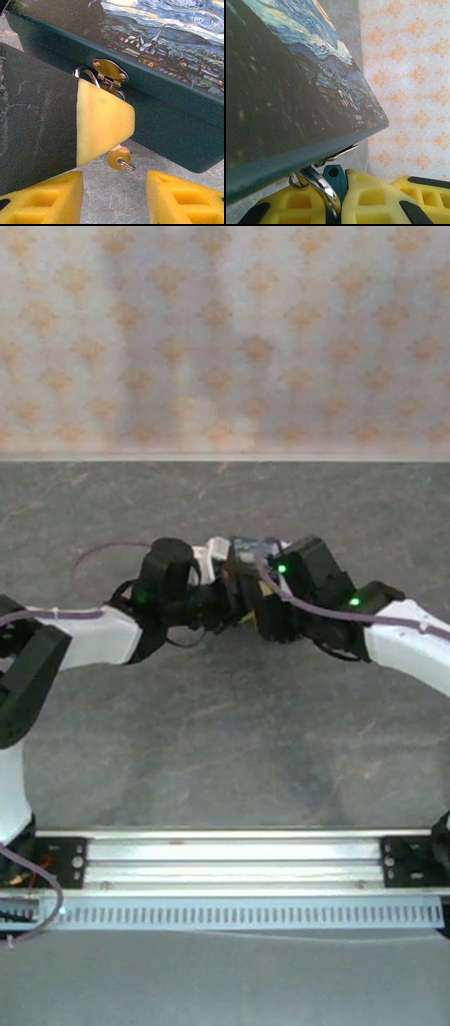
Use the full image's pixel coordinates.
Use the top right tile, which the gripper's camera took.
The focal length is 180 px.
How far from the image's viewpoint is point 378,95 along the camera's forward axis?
638 millimetres

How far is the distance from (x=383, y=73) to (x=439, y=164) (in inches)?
13.75

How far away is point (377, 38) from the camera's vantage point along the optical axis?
0.61 m

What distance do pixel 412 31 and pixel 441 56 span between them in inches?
4.61

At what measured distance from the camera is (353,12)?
19.15 inches

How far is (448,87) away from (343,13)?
14.90 inches

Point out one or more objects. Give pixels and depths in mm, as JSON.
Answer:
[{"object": "dark-blue box", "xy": [255, 93], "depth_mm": 51}, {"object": "padlock", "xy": [334, 179], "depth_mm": 79}]

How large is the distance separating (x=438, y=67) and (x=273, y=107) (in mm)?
612

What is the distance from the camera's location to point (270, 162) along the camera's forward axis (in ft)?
0.15

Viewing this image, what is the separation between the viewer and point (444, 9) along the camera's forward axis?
0.53 meters

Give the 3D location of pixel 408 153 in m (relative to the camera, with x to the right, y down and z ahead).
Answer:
(0.241, 0.142, 0.629)

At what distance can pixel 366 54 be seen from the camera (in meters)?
0.63

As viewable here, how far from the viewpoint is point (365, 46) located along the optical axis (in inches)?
24.83

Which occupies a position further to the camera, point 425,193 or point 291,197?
point 425,193

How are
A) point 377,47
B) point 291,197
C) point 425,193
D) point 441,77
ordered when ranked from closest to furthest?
point 291,197, point 425,193, point 441,77, point 377,47

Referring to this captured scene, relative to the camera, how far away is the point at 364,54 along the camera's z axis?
2.086ft

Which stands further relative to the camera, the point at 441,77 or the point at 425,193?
the point at 441,77

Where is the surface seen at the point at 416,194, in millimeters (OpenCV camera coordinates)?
(49, 52, 115)
